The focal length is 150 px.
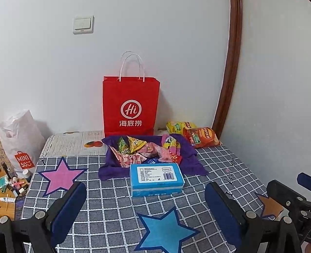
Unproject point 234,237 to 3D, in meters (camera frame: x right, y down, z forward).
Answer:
(0.046, 0.059, 0.058)

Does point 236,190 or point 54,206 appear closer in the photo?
point 54,206

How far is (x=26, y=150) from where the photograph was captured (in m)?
0.474

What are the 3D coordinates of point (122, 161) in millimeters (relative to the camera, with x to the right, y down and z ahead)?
(-113, 121, 497)

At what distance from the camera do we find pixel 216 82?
2.716 ft

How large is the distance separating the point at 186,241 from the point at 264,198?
0.378 m

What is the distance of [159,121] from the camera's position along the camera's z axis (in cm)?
82.1

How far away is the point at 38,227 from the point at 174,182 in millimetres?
401

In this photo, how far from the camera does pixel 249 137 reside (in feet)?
2.373

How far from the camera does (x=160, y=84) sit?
0.727 meters

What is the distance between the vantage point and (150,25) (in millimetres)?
572

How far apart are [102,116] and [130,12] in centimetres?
52.0

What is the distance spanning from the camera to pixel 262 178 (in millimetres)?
619

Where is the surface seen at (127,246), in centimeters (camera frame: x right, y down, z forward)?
(-6.1, 27.5, 26.0)

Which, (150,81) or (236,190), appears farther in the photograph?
(150,81)

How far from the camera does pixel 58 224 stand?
5.6cm

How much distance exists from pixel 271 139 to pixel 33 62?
1.180 metres

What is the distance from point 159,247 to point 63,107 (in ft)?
2.227

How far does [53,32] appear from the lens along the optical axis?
1.441 ft

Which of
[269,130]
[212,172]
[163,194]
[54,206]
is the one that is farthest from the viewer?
[269,130]

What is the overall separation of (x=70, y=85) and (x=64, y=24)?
0.956 ft

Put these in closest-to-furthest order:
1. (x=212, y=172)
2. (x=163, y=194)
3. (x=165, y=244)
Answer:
(x=165, y=244), (x=163, y=194), (x=212, y=172)

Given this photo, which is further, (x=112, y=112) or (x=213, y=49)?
(x=213, y=49)
